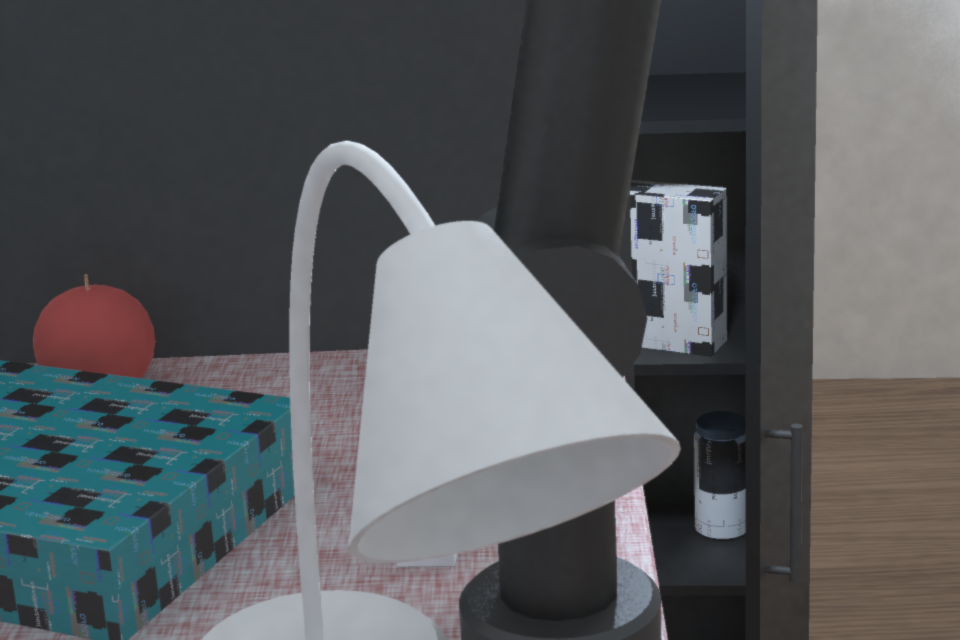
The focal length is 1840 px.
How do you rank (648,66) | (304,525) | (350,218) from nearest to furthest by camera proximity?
(648,66) → (304,525) → (350,218)

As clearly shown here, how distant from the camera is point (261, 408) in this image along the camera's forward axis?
3.466 feet

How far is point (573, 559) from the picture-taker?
0.839 meters

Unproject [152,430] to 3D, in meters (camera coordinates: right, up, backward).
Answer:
(-0.184, -0.062, -1.034)

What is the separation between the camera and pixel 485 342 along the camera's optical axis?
1.840 ft

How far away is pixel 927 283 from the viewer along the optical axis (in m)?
3.495

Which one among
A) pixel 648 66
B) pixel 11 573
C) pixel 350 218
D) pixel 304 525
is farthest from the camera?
pixel 350 218

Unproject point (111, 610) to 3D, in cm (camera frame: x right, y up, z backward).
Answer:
(-18.2, -14.4, -91.2)

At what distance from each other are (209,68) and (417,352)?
0.694m

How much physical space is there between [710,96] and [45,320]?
110.1 centimetres

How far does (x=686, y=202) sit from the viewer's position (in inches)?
82.07

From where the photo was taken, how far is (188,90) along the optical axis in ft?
4.015

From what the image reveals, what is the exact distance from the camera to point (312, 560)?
0.847 m

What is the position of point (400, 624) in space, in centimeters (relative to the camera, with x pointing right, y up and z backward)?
(-3.8, -14.7, -88.8)

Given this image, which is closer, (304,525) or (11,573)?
(304,525)

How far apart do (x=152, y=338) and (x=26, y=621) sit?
1.033ft

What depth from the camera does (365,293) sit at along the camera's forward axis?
1272 mm

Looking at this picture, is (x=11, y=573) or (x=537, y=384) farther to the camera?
(x=11, y=573)

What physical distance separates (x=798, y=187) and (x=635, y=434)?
1.384 m

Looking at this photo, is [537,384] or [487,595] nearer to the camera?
[537,384]

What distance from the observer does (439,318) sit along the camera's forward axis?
0.570 m

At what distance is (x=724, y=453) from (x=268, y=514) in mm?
1304

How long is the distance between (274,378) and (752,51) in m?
0.595
